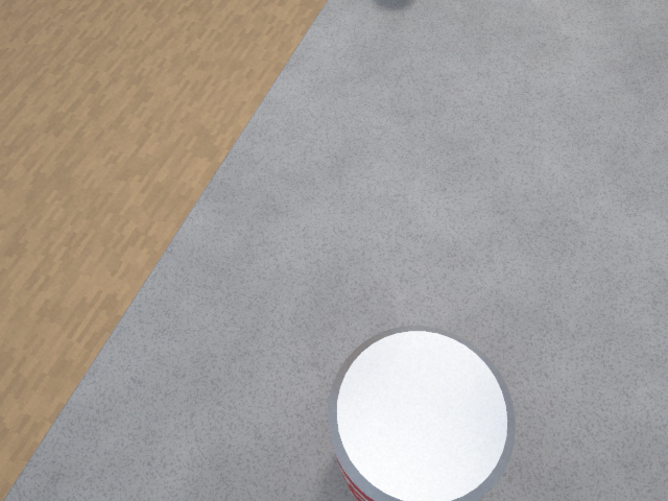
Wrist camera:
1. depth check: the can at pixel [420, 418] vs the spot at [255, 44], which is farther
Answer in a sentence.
Of the can at pixel [420, 418] and the spot at [255, 44], the more distant from the viewpoint is the spot at [255, 44].
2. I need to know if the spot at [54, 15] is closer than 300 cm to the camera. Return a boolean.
True
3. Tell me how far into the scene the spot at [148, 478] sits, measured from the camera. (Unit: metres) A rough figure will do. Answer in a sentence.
Measured from the camera, the spot at [148, 478] is 0.31 m away.
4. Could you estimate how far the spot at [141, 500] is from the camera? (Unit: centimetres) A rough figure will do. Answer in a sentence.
The spot at [141, 500] lies at roughly 31 cm from the camera.
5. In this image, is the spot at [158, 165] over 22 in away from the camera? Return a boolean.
True
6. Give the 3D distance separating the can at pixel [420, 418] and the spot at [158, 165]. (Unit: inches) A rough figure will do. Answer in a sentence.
A straight line from the can at pixel [420, 418] to the spot at [158, 165] would be 49 in long.
